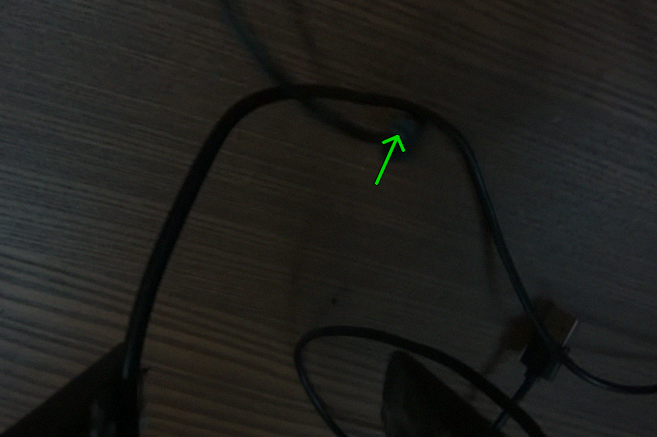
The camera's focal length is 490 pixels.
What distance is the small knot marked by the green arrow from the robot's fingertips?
0.106 m
